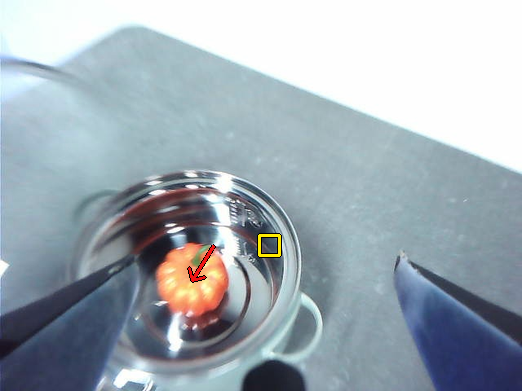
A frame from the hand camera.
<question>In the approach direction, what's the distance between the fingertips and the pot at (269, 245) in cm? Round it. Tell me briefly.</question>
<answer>The axial distance from the jaws to the pot at (269, 245) is 27 cm.</answer>
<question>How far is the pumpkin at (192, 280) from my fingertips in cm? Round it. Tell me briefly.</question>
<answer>The pumpkin at (192, 280) lies roughly 29 cm from the fingertips.</answer>
